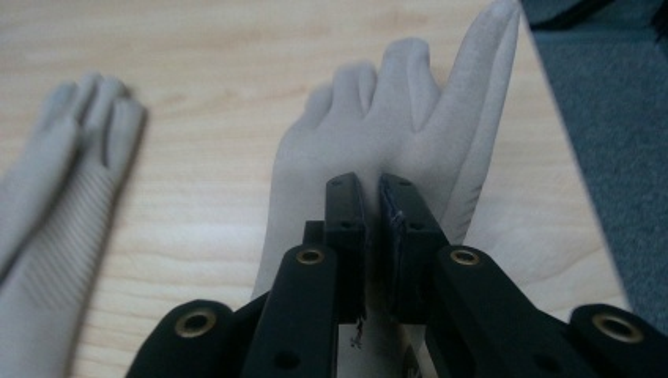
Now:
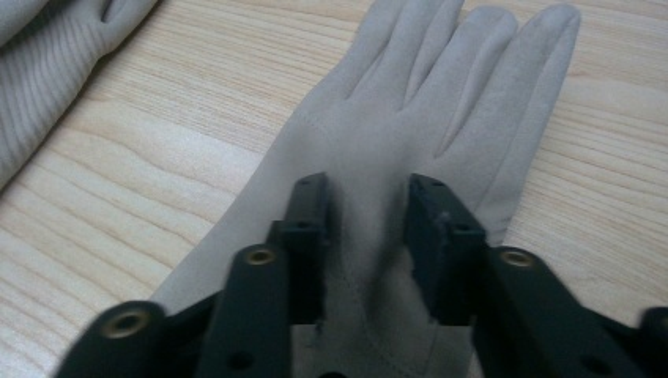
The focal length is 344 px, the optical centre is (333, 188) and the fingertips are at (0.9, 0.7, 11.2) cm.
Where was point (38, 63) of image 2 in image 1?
[73, 217]
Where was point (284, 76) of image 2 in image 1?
[253, 157]
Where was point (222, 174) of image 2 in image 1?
[234, 248]
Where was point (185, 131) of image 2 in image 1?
[195, 226]
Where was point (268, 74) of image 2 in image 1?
[241, 160]
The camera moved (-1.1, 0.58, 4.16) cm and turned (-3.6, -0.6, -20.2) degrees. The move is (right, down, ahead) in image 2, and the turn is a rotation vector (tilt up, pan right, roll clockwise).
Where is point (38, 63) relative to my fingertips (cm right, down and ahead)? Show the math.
Match in image 1: (73, 217)
Lens distortion: small
Without the rotation = (73, 217) rotated by (3.6, 0.6, 20.2) degrees = (87, 105)
Shift in x = 87 - 38 = 49 px
Pixels from centre = 87 - 333 = -246 px
Depth = (focal length * move right - pixels from centre * move ahead) / shift = (344 * (-1.1) - (-246) * 4.16) / 49 = (-378.4 - (-1023.36)) / 49 = 644.96 / 49 = 13.2 cm
Right of the camera: about -11.5 cm
Down from the camera: about -4.8 cm
Offset = (right, down, depth) - fingertips = (-11.5, -4.8, 13.2) - (0.9, 0.7, 11.2) = (-12.4, -5.5, 2.0) cm
Between the fingers? no
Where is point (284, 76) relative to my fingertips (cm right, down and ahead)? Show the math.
Match in image 1: (253, 157)
Lens distortion: small
Without the rotation = (253, 157) rotated by (3.6, 0.6, 20.2) degrees = (275, 110)
Shift in y = 110 - 76 = 34 px
Pixels from centre = 110 - 188 = -78 px
Depth = (focal length * move down - pixels from centre * move ahead) / shift = (344 * 0.58 - (-78) * 4.16) / 34 = (199.52 - (-324.48)) / 34 = 524 / 34 = 15.4 cm
Right of the camera = (x - centre x) * depth / focal length = (284 - 333) * 15.4 / 344 = -2.2 cm
Down from the camera = (y - centre y) * depth / focal length = (76 - 188) * 15.4 / 344 = -5.0 cm
Offset = (right, down, depth) - fingertips = (-2.2, -5.0, 15.4) - (0.9, 0.7, 11.2) = (-3.1, -5.7, 4.2) cm
Between the fingers? no
